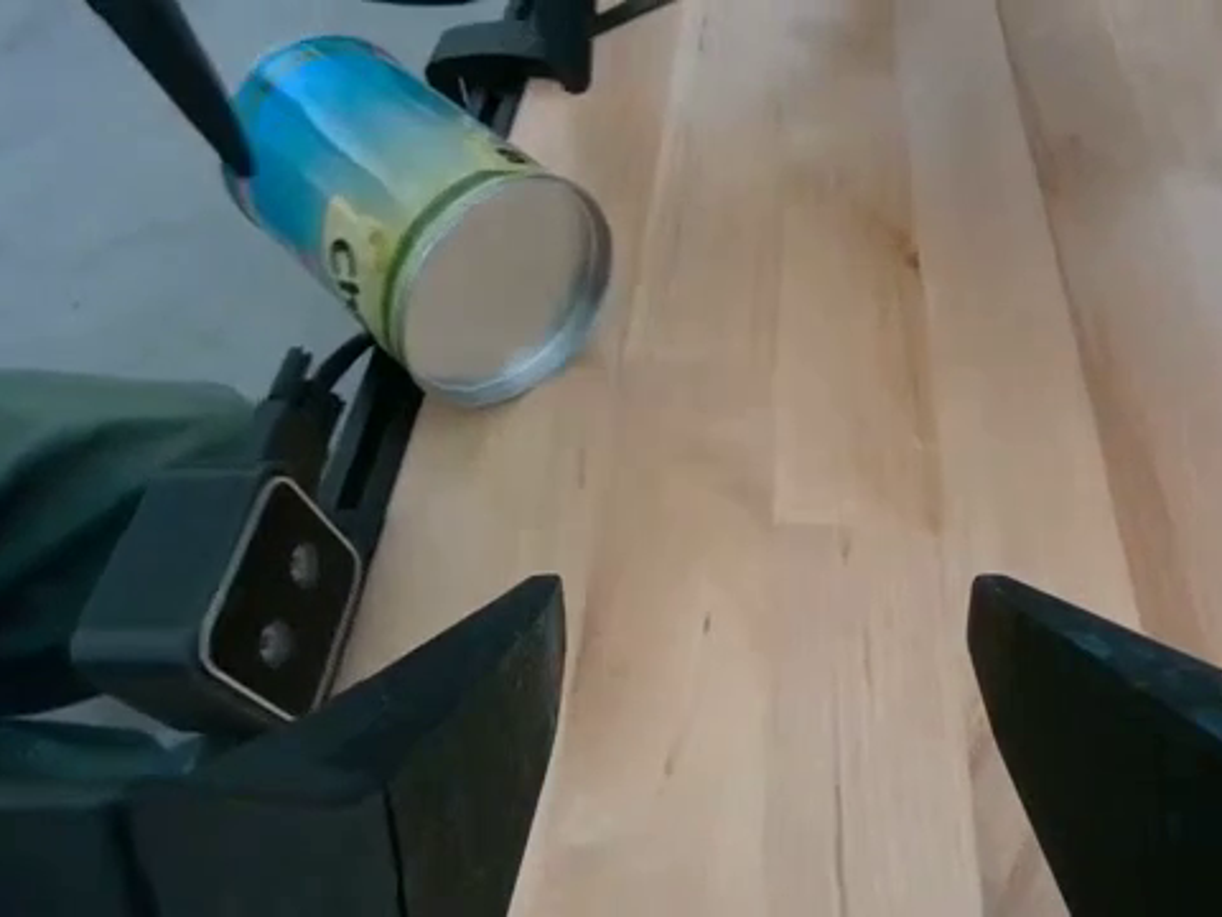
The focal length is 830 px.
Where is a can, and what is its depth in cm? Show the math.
Position in the image: (456, 240)
Opposite edges: (346, 308), (475, 124)
Apparent span = sqrt((475 - 346)^2 + (308 - 124)^2) = 225 px
True span: about 5.8 cm
Distance from the camera = focal length * true span / apparent span = 830 * 5.8 / 225 = 21.4 cm
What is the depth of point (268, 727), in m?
0.167
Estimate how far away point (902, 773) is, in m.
0.184
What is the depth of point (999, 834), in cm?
17.7
